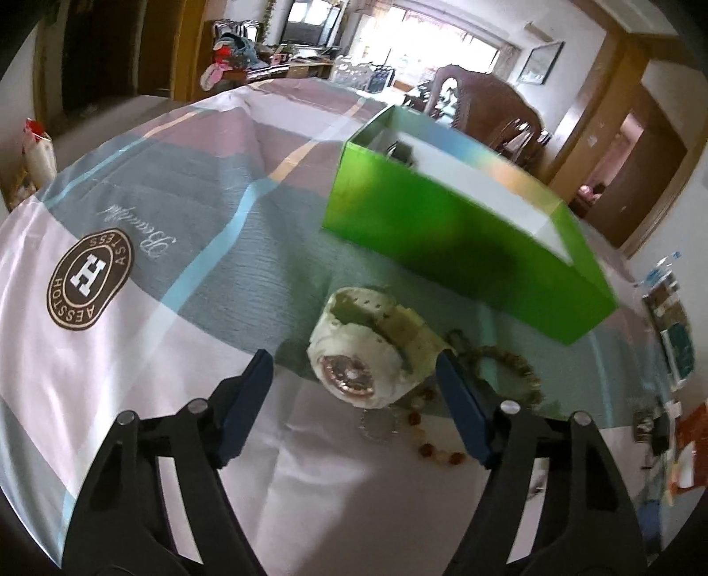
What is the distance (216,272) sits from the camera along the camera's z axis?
0.500ft

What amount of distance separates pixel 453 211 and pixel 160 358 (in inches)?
7.43

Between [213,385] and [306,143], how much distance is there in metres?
0.282

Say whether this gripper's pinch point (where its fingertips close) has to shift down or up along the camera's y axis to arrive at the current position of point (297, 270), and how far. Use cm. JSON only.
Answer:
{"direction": "up", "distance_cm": 4.2}

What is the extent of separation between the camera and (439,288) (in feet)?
0.666

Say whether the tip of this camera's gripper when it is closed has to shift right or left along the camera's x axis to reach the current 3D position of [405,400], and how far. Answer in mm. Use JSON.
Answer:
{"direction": "right", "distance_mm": 29}

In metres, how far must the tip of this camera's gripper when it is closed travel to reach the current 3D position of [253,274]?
0.079

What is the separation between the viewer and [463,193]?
1.087 feet

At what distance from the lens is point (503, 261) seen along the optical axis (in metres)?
0.174

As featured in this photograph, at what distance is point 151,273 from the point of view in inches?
5.32

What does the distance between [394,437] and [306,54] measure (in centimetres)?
492.1

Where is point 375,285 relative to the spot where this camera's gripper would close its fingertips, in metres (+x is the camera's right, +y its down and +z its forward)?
(0.014, -0.032, 0.054)

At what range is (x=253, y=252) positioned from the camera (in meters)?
0.169

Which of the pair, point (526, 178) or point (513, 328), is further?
point (526, 178)

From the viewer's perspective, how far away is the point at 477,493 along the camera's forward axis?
110 mm

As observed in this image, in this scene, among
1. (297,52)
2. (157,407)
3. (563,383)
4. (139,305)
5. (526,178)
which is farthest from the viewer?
(297,52)

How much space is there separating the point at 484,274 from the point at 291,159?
0.216 metres

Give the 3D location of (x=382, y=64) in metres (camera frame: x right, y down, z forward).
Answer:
(0.563, -4.384, 4.195)

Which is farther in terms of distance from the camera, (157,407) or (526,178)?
(526,178)

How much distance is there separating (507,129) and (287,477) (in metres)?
1.102

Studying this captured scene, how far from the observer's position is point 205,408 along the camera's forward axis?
2.62 inches

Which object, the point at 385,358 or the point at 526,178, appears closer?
the point at 385,358

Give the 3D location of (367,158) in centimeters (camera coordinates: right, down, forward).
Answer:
(0.7, -7.3, 15.2)

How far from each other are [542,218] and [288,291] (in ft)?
1.194

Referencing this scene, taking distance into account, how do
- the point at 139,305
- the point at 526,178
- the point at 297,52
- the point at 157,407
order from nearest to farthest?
the point at 157,407 → the point at 139,305 → the point at 526,178 → the point at 297,52

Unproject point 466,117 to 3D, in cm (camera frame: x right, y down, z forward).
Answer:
(40.5, -59.3, 79.9)

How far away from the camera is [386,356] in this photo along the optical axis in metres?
0.112
